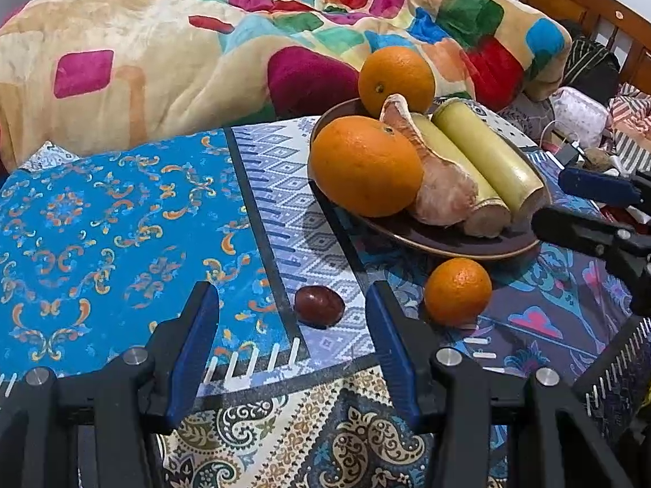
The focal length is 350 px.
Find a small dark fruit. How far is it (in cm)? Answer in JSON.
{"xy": [319, 305], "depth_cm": 16.5}
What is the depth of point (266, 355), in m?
0.15
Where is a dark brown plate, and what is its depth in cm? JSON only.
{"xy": [438, 241], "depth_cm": 19.3}
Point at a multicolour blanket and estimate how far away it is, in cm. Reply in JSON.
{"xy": [105, 64], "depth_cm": 40.9}
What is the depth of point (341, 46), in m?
0.53
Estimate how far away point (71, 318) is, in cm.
15.0
